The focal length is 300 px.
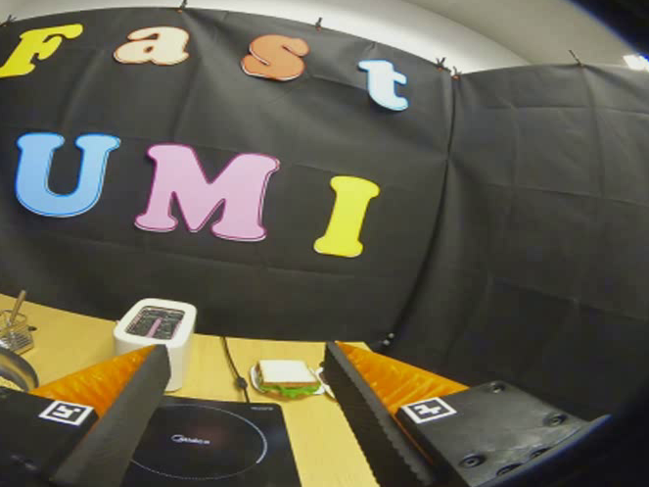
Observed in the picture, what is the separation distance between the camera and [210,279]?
0.74m

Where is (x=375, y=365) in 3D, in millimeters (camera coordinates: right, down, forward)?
(26, 60, 119)

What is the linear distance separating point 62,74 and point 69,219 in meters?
0.56

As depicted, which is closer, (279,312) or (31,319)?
(31,319)

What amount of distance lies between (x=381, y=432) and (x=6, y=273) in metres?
1.09

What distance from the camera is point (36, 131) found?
0.48 metres

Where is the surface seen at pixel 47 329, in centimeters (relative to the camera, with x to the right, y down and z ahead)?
(-62.6, 24.0, 42.6)

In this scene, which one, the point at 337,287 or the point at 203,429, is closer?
the point at 203,429

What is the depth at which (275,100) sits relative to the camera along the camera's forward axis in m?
0.71

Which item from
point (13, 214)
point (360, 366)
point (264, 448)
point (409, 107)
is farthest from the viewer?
point (409, 107)

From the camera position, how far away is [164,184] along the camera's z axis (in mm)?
651

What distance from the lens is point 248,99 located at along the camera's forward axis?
0.68m

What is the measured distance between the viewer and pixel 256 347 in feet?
2.20

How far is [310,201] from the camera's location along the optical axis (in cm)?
78.7

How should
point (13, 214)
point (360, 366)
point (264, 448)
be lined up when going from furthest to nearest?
point (13, 214) > point (264, 448) > point (360, 366)

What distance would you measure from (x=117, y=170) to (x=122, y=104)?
0.22m

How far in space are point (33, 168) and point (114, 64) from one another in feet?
1.42

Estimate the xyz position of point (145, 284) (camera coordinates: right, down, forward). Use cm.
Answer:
(-47.1, 12.8, 68.1)

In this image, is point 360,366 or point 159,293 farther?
point 159,293

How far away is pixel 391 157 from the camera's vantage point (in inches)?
33.33

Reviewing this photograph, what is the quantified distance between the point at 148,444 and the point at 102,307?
0.59 m

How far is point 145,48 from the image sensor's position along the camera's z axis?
54.6cm

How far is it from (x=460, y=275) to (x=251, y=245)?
26.12 inches
